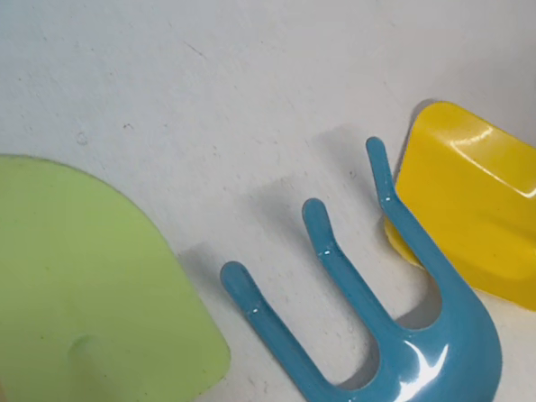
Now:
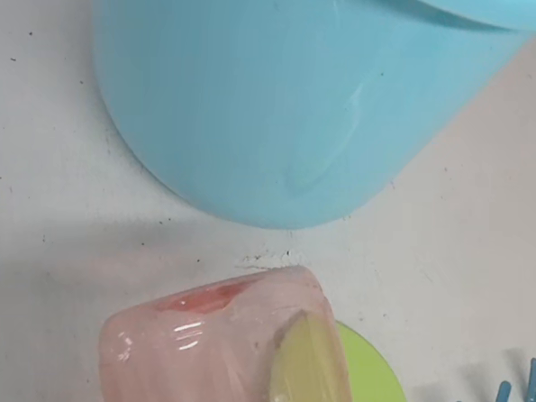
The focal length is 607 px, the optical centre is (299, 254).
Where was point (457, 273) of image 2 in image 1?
[252, 36]
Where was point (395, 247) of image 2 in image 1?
[140, 21]
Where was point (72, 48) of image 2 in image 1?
out of view
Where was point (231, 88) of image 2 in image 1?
out of view
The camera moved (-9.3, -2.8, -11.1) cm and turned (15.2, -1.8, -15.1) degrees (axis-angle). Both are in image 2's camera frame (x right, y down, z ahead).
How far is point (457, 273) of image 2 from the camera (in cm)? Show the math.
Same point in image 1: (252, 36)
Lens distortion: small, but non-square pixels can throw off triangulation
Estimated depth ≈ 36.7 cm
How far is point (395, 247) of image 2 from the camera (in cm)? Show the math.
Same point in image 1: (140, 21)
Lens distortion: small, but non-square pixels can throw off triangulation
Estimated depth ≈ 35.5 cm
